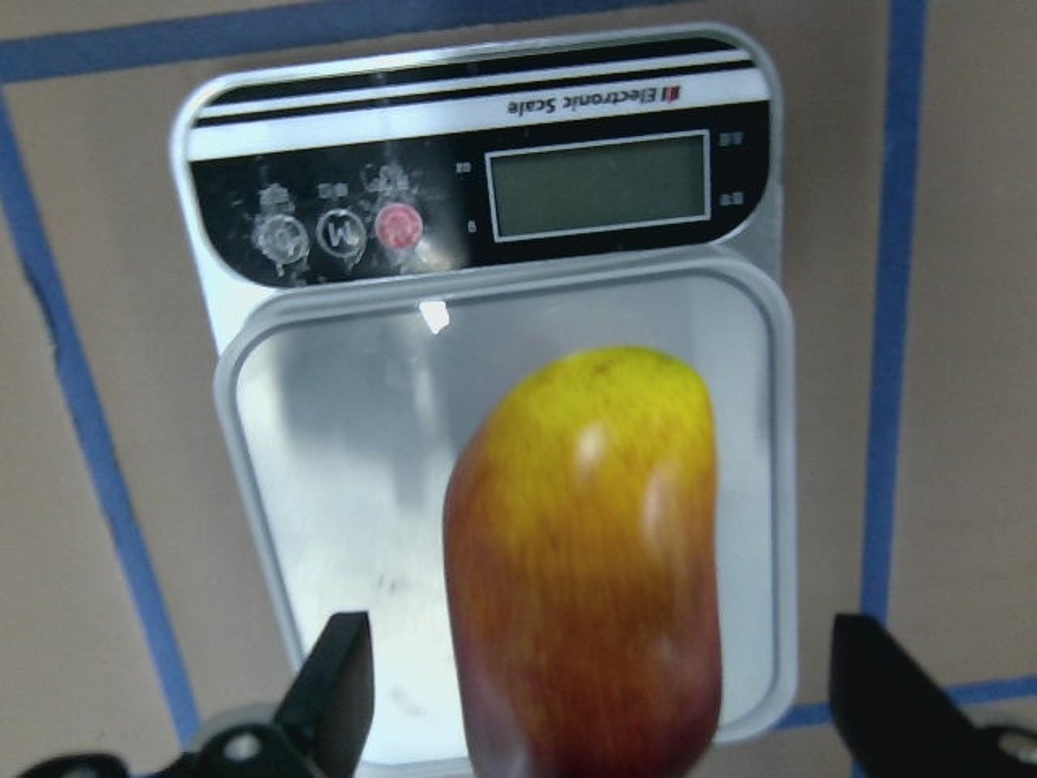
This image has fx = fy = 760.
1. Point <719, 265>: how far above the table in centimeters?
2.2 centimetres.
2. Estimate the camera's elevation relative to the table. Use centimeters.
21.1 centimetres.
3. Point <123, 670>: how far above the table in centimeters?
0.0 centimetres.
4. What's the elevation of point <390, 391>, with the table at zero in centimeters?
2.2 centimetres.
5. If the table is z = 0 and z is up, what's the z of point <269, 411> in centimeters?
2.3 centimetres.
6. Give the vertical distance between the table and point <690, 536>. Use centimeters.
8.1 centimetres.
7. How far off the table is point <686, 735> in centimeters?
9.4 centimetres.
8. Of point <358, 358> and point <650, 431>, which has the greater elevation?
Point <650, 431>.
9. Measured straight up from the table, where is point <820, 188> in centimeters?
0.0 centimetres.
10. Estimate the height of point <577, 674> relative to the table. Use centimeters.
9.5 centimetres.
